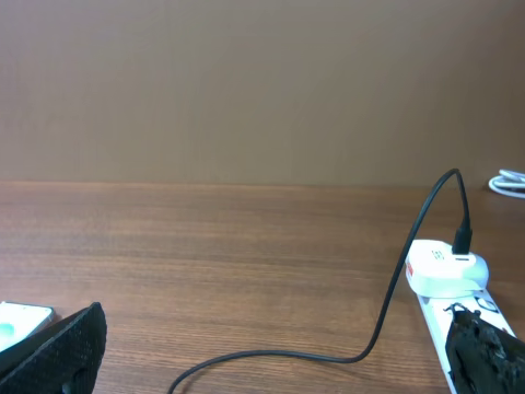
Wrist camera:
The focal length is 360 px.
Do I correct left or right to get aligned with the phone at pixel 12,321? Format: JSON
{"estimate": "left"}

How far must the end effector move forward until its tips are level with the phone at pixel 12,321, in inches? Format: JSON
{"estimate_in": 7.3}

